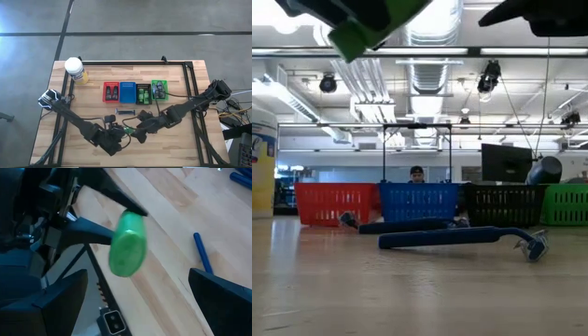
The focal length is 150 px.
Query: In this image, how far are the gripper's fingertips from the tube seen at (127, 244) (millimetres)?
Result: 26 millimeters
